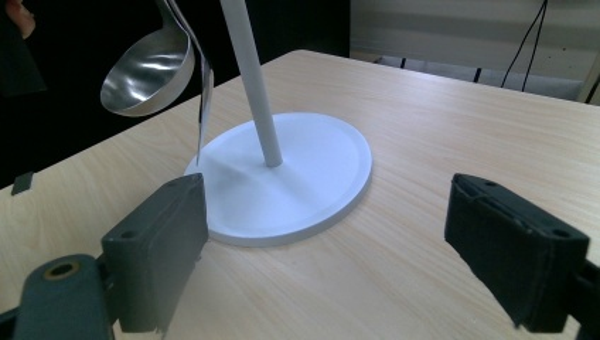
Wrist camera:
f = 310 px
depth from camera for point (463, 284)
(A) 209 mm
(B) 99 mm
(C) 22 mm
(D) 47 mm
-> (A) 209 mm
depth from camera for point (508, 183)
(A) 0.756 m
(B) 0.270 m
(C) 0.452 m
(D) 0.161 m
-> (B) 0.270 m
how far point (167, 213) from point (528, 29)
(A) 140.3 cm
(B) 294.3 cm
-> (A) 140.3 cm
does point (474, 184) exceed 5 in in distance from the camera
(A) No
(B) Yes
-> (A) No
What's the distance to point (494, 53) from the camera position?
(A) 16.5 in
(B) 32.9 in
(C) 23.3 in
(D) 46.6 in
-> (D) 46.6 in
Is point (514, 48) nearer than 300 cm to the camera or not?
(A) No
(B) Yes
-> (B) Yes
